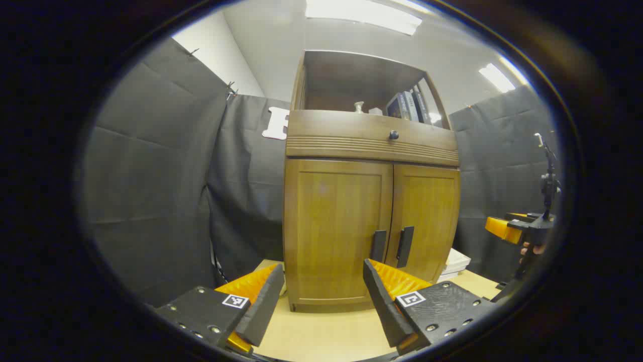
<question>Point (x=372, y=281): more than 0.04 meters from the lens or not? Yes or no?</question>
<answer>yes</answer>
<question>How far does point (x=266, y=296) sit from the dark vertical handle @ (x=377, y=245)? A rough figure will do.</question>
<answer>~0.28 meters</answer>
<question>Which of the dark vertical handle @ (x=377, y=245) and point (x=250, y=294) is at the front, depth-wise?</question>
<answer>point (x=250, y=294)</answer>
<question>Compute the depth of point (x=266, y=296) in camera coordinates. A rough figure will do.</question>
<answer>~0.08 meters</answer>
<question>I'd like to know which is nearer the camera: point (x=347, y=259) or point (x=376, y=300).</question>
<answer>point (x=376, y=300)</answer>
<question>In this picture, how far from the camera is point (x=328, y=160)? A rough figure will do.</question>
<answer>~0.32 meters</answer>
